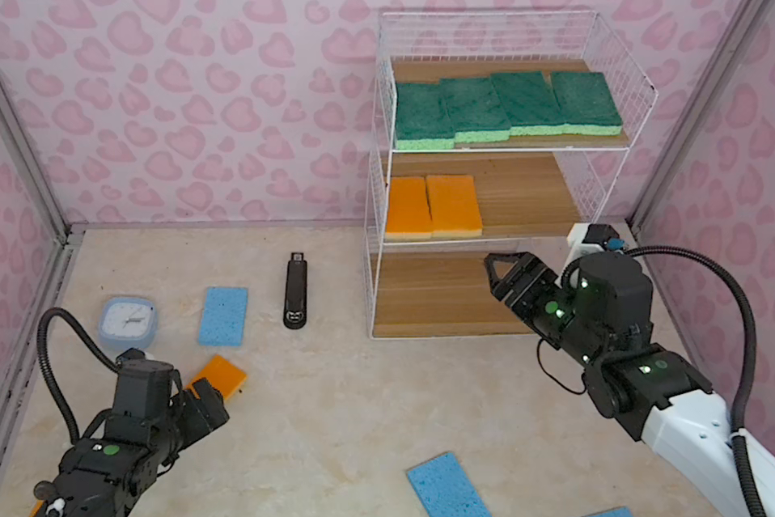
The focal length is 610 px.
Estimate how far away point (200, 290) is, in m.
1.125
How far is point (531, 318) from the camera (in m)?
0.714
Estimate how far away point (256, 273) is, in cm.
115.5
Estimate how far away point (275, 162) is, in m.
1.145
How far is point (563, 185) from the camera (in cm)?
93.4
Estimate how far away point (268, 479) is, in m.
0.898
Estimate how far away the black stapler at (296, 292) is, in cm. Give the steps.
True size ≈ 15.1 cm
Edges: (296, 252), (296, 331)
Size in the image = 331 - 252 = 79 px
Depth = focal length * true size / size in the image = 610 * 15.1 / 79 = 116.6 cm
